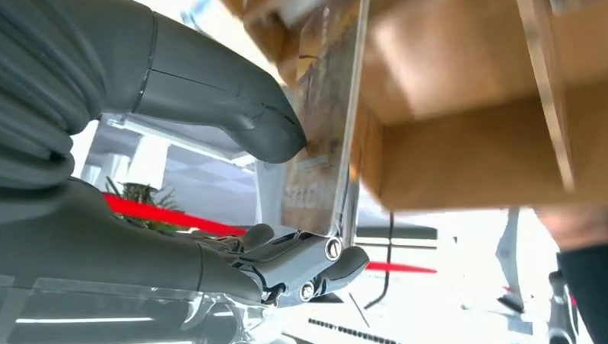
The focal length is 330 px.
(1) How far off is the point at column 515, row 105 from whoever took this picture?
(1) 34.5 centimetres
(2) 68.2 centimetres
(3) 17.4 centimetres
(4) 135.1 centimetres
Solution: (3)
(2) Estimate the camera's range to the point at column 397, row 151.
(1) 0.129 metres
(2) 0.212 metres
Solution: (2)
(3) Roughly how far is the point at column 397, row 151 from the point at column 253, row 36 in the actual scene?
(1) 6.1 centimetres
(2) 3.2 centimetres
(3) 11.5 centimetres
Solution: (3)
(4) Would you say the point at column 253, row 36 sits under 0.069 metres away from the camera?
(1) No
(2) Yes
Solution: (1)
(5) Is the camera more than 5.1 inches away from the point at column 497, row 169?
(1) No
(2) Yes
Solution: (2)
